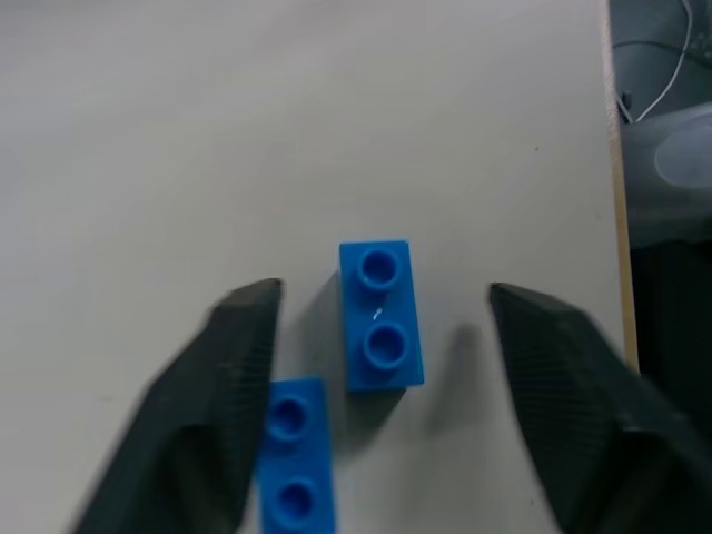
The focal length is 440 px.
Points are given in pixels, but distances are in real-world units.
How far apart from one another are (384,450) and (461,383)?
24 millimetres

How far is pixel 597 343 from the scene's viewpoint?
0.071 m

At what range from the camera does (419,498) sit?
0.317 ft

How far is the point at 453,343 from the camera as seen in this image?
109 millimetres

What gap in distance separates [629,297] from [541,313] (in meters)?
0.047

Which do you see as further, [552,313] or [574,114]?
[574,114]

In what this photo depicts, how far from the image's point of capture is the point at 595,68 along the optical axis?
0.138 meters

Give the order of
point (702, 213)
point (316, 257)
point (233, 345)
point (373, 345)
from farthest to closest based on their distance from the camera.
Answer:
point (702, 213) → point (316, 257) → point (373, 345) → point (233, 345)

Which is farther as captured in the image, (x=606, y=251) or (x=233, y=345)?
(x=606, y=251)

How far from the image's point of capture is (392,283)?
97 millimetres

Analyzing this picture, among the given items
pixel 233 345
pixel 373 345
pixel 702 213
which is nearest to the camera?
pixel 233 345

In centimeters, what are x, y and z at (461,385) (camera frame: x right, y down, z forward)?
(2.5, 2.8, 10.6)

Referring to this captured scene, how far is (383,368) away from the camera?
0.297ft

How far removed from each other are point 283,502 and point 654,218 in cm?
33.1

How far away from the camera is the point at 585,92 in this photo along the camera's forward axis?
0.444 feet

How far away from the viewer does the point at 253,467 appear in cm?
8.2

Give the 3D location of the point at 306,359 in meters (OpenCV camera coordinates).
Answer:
(-0.012, 0.023, 0.110)

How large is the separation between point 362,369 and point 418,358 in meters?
0.012

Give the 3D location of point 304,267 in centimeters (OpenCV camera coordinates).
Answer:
(-1.4, 0.0, 11.8)

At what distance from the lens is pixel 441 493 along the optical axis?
0.096 meters

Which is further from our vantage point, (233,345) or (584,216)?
(584,216)

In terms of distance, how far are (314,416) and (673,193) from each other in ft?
1.060

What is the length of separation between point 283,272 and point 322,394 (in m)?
0.035
